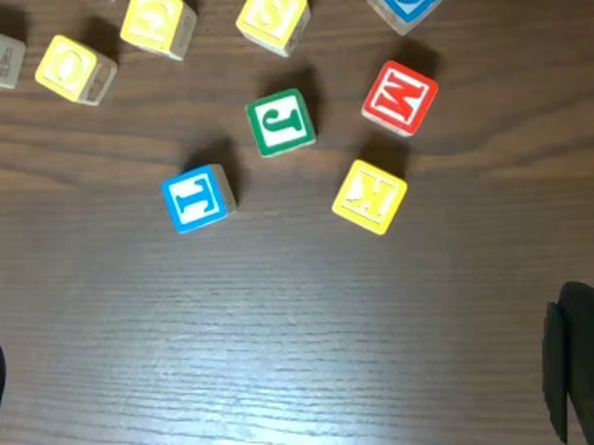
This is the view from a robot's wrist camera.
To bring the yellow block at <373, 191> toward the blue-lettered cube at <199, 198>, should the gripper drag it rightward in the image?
No.
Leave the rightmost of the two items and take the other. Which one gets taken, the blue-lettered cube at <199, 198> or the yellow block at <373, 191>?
The blue-lettered cube.
